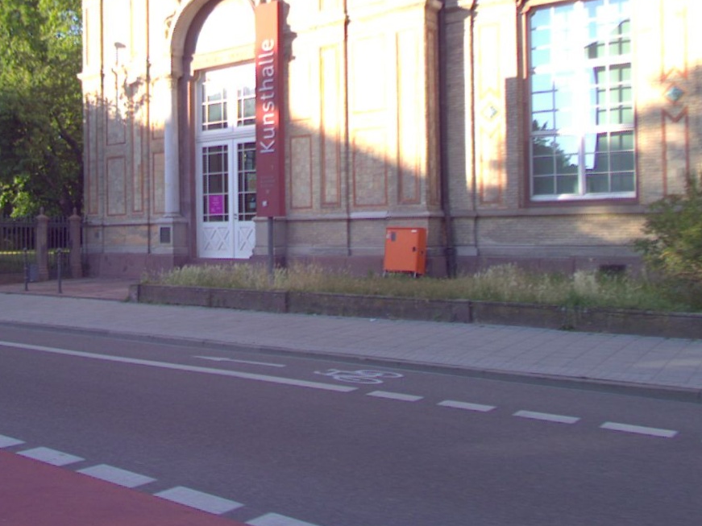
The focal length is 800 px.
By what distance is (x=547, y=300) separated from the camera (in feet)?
41.9

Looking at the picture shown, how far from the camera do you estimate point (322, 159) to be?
2002 cm

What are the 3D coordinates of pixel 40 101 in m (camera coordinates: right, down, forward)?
(-10.40, -5.27, 25.61)

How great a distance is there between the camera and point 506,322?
12804 mm

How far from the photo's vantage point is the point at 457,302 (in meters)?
13.1

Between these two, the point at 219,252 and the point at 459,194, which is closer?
the point at 459,194

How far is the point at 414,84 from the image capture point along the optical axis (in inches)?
734

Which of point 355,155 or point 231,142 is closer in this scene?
point 355,155

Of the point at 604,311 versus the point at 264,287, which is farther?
the point at 264,287

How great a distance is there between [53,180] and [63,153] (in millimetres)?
1090

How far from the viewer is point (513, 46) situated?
18509mm

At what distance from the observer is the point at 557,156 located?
18581 millimetres

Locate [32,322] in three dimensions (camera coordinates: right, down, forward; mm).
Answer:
(-5794, 1102, 14028)

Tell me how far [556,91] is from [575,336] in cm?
828

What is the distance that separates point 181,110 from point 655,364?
16.1m

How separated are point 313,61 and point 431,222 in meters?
5.05

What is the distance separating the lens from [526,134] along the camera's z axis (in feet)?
61.1

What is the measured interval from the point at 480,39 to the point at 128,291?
10.2m

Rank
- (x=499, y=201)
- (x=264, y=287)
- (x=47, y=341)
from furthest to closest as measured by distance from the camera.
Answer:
1. (x=499, y=201)
2. (x=264, y=287)
3. (x=47, y=341)

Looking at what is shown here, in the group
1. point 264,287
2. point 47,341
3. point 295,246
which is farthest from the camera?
point 295,246

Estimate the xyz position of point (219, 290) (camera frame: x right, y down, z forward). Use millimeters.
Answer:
(-2584, 529, 15713)

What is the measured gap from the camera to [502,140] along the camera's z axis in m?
18.7

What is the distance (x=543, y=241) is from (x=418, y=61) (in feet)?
15.4
